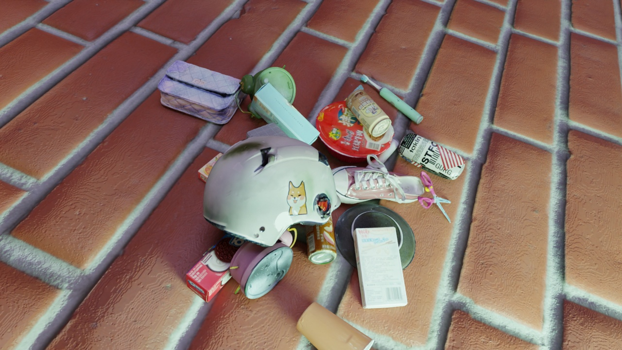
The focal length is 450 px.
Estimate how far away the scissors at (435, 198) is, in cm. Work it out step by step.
Edge pixels: (421, 171), (450, 223)
Physical span across the line of sight ~ 13.3 cm
Apparent span = sqrt((450 - 421)**2 + (223 - 171)**2) = 60 px
Distance from the camera = focal length * physical span / apparent span = 450 * 13.3 / 60 = 99.8 cm
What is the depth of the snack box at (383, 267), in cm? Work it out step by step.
Edge pixels: (374, 227), (385, 308)
Physical span across the line of sight ~ 16.1 cm
Apparent span = sqrt((385 - 374)**2 + (308 - 227)**2) = 82 px
Distance from the camera = focal length * physical span / apparent span = 450 * 16.1 / 82 = 88.4 cm
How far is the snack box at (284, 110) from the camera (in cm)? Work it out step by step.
Edge pixels: (255, 92), (312, 144)
Physical span across the line of sight ~ 18.0 cm
Apparent span = sqrt((312 - 255)**2 + (144 - 92)**2) = 77 px
Distance from the camera = focal length * physical span / apparent span = 450 * 18.0 / 77 = 105.2 cm
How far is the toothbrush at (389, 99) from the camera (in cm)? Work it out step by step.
Edge pixels: (361, 75), (421, 121)
Physical span across the line of sight ~ 21.1 cm
Apparent span = sqrt((421 - 361)**2 + (121 - 75)**2) = 76 px
Distance from the camera = focal length * physical span / apparent span = 450 * 21.1 / 76 = 124.9 cm
